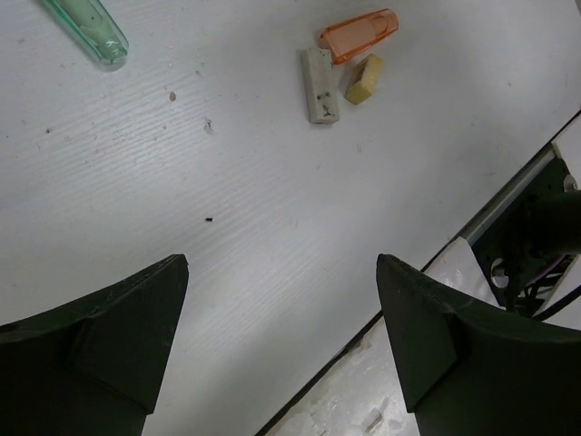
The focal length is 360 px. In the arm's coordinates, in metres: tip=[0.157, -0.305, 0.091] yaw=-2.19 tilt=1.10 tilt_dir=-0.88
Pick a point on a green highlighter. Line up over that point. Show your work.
Green highlighter: at (85, 18)
Spot straight below the gripper: (222, 267)
Error right in the image ≈ -0.085 m
Error up in the image ≈ 0.133 m
Image right, in the arm's axes = (cos(yaw), sin(yaw)) = (cos(-2.19), sin(-2.19)) = (-0.580, -0.814)
Image up, in the arm's axes = (-sin(yaw), cos(yaw)) = (0.814, -0.580)
Move = error right · image right + error up · image up = -0.085 · (-0.580, -0.814) + 0.133 · (0.814, -0.580) = (0.158, -0.008) m
Target = tip + move = (0.157, -0.305) + (0.158, -0.008) = (0.315, -0.313) m
Length of the move = √(0.158² + (-0.008)²) = 0.158 m
Lined up to begin with (within 0.02 m)? 0.158 ≥ 0.02, so no
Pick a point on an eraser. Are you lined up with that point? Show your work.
Eraser: at (318, 70)
Spot straight below the gripper: (222, 267)
Error right in the image ≈ 0.062 m
Error up in the image ≈ 0.144 m
Image right, in the arm's axes = (cos(yaw), sin(yaw)) = (cos(-2.19), sin(-2.19)) = (-0.580, -0.814)
Image up, in the arm's axes = (-sin(yaw), cos(yaw)) = (0.814, -0.580)
Move = error right · image right + error up · image up = 0.062 · (-0.580, -0.814) + 0.144 · (0.814, -0.580) = (0.081, -0.134) m
Target = tip + move = (0.157, -0.305) + (0.081, -0.134) = (0.238, -0.439) m
Length of the move = √(0.081² + (-0.134)²) = 0.157 m
Lined up (within 0.02 m)? 0.157 ≥ 0.02, so no
